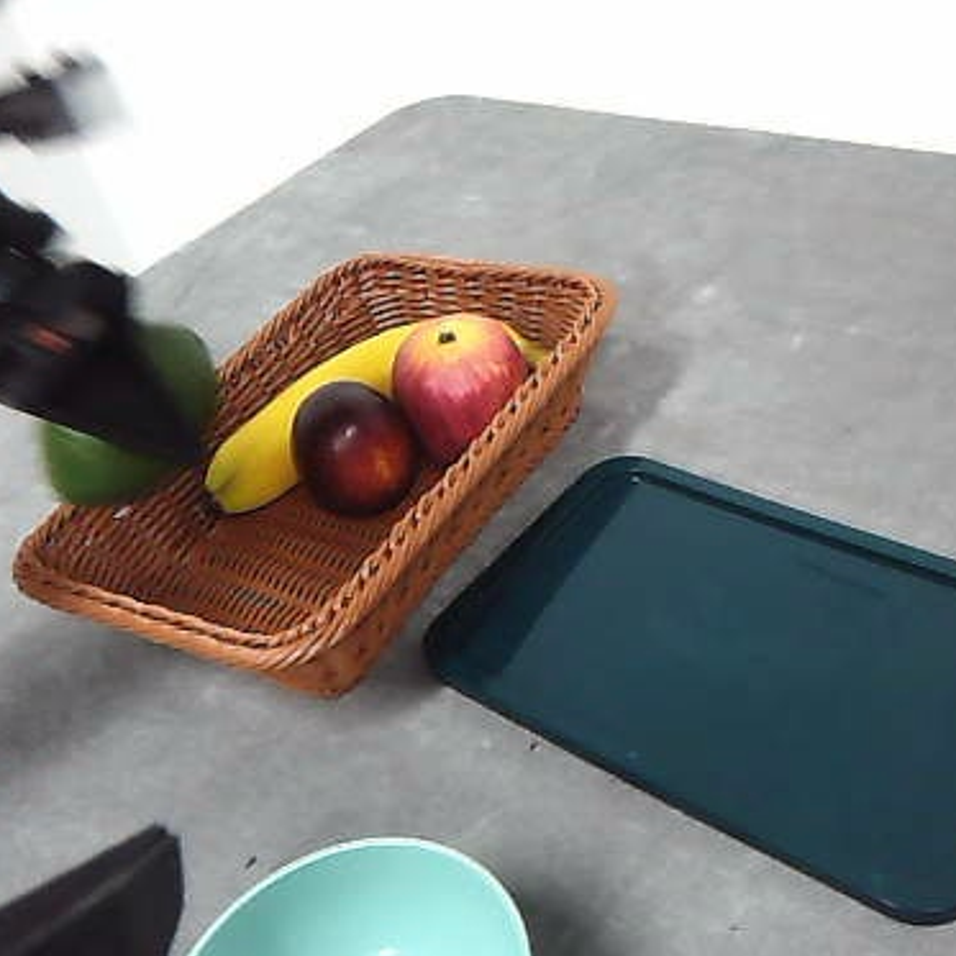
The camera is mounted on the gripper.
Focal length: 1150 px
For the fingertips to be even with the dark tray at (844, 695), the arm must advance 317 millimetres.
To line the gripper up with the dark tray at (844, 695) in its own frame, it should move 97 millimetres to the right and 140 millimetres down.
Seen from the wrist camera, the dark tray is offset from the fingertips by 97 millimetres to the right.
